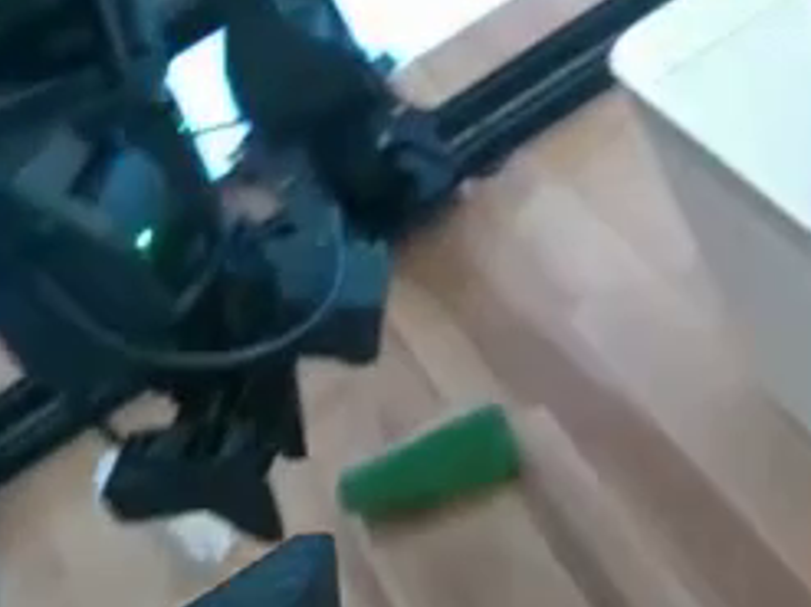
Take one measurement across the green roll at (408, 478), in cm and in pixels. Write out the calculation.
Physical size ≈ 10.5 cm
Endpoints: (343, 504), (514, 436)
Size in the image = √((514 − 343)² + (504 − 436)²) = 184 px
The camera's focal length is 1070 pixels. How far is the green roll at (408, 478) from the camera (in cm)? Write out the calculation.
Depth = focal length × physical size ÷ size in the image = 1070 × 10.5 ÷ 184 = 61.1 cm
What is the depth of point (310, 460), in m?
0.67
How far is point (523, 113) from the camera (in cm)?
79.7
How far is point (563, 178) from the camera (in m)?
0.75
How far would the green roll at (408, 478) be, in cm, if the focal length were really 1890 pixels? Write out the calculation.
Depth = focal length × physical size ÷ size in the image = 1890 × 10.5 ÷ 184 = 107.9 cm
